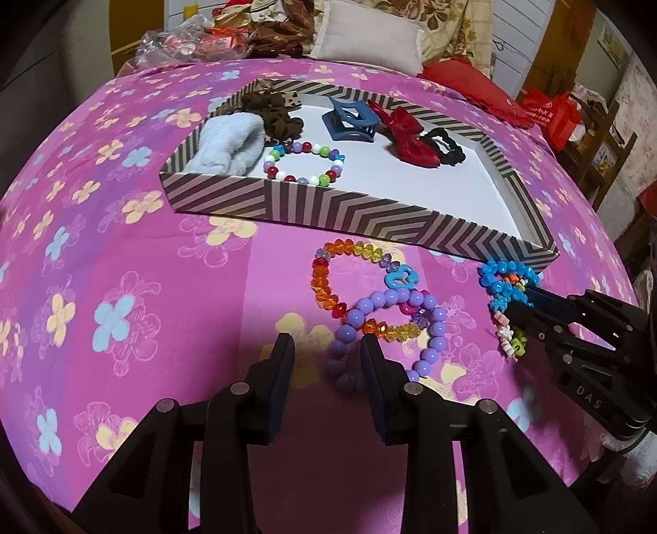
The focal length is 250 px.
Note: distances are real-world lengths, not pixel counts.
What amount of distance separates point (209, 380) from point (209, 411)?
5.5 centimetres

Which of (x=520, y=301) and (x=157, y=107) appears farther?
(x=157, y=107)

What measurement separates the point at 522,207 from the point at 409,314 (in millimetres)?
201

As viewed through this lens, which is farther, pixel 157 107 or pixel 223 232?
pixel 157 107

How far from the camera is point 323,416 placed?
0.366 feet

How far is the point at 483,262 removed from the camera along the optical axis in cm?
18.0

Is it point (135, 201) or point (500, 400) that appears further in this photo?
point (135, 201)

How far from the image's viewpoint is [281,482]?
90 mm

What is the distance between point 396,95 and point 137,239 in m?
0.48

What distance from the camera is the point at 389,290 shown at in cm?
14.3

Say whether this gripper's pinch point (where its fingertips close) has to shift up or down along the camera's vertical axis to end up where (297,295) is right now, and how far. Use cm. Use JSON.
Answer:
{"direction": "up", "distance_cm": 2.4}

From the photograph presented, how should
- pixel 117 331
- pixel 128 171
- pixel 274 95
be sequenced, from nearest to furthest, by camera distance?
pixel 117 331
pixel 128 171
pixel 274 95

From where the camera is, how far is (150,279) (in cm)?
13.3

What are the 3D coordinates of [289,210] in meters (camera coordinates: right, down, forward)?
(-0.025, -0.041, 0.155)

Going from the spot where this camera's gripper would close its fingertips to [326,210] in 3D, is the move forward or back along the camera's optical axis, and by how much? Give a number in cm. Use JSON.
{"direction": "forward", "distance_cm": 2.1}

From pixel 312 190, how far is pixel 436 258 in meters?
0.10

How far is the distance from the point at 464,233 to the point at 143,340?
21.4 cm

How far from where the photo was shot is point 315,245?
16.4cm

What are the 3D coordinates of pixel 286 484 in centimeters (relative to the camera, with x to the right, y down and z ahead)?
(-2.1, 10.1, 9.0)

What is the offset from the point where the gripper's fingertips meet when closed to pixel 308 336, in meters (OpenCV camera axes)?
(-0.011, -0.002, 0.002)

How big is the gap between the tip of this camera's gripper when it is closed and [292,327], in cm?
2.1

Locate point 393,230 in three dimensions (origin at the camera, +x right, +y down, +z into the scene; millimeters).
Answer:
(42, -30, 162)

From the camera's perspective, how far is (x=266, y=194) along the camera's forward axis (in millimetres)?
143

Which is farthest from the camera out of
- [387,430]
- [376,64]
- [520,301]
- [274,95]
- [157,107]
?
[376,64]

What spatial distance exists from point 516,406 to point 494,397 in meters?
0.03

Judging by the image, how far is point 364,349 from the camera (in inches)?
4.13

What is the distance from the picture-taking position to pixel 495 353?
0.463 feet
